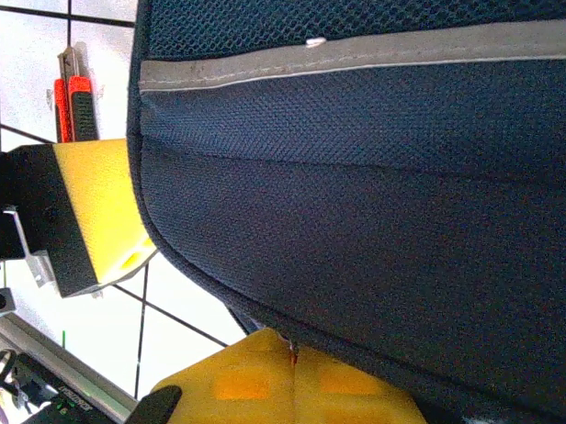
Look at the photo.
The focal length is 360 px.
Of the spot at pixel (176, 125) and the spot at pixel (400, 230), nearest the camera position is the spot at pixel (400, 230).
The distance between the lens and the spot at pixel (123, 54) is 251 mm.
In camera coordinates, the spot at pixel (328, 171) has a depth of 77 mm.
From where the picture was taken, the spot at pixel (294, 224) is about 75 mm away.
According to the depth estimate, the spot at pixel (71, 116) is 273 mm from the camera.
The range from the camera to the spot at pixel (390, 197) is 70 mm.
